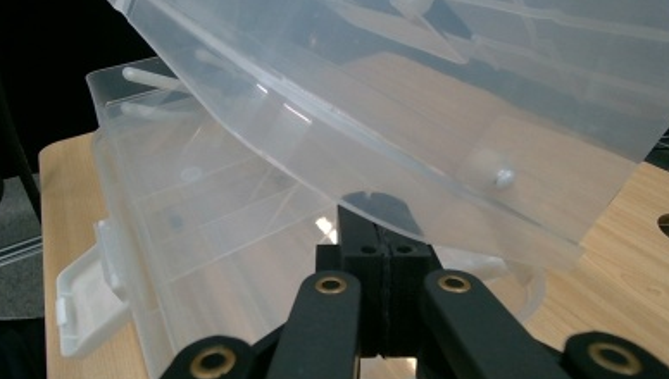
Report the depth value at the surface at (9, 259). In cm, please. roughly 118.8 centimeters
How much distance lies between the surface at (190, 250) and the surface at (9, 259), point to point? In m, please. roughly 1.267 meters
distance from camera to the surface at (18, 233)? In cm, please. roughly 128.7 centimeters
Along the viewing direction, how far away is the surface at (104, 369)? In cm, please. roughly 26.0 centimeters
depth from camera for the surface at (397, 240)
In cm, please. roughly 8.8 centimeters
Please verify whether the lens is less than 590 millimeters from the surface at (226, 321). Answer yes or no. yes
